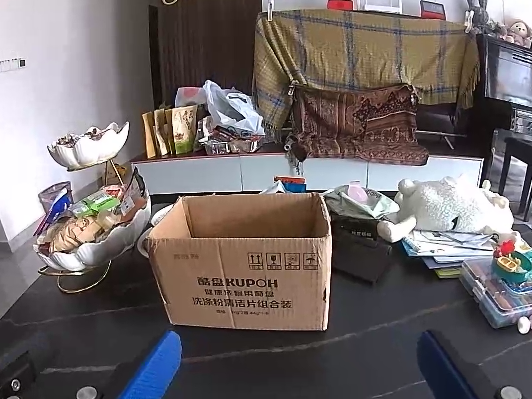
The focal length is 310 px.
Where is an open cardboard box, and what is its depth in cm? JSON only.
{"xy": [247, 278], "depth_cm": 37.3}
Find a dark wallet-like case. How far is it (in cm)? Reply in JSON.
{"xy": [360, 255], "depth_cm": 54.4}
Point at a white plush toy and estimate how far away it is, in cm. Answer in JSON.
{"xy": [449, 209], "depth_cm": 56.0}
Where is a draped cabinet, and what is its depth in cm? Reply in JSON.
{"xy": [358, 56], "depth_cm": 140.2}
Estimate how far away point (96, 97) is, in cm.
231.0
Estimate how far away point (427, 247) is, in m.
0.556
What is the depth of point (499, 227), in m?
0.563
